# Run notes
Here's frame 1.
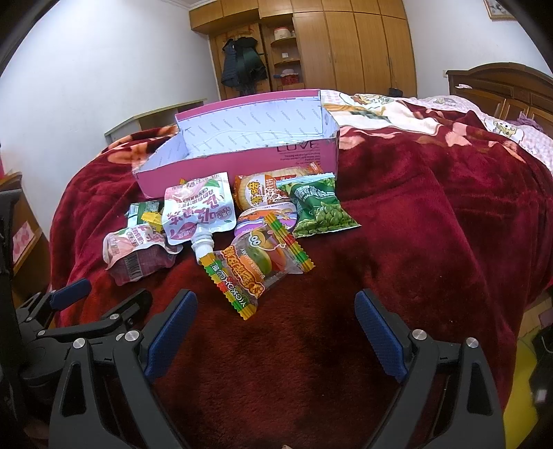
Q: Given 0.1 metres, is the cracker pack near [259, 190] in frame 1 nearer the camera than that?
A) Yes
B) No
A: B) No
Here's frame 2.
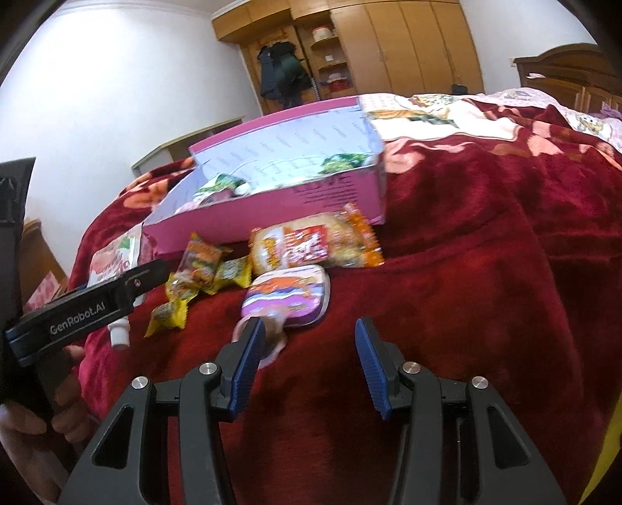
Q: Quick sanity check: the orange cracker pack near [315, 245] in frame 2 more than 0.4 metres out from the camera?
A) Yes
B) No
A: B) No
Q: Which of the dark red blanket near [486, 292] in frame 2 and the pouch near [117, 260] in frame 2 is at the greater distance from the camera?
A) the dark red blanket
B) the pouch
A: B) the pouch
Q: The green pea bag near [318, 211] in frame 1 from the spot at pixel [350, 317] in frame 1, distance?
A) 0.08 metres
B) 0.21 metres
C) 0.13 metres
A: A) 0.08 metres
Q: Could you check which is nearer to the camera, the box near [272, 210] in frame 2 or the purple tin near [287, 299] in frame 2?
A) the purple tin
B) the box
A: A) the purple tin
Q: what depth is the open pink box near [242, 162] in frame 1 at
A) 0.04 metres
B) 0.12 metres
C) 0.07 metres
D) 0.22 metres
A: D) 0.22 metres
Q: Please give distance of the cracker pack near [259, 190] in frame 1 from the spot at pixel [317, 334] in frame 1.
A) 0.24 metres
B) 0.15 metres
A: B) 0.15 metres
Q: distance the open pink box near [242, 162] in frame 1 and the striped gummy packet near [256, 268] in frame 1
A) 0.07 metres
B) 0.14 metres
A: B) 0.14 metres
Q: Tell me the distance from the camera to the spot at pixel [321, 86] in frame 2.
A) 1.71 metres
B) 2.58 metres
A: B) 2.58 metres
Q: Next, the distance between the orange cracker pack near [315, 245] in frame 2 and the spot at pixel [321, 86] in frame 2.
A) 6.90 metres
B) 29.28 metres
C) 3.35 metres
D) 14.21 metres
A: C) 3.35 metres
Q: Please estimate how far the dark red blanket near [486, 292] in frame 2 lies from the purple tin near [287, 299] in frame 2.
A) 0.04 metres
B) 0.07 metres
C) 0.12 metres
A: C) 0.12 metres
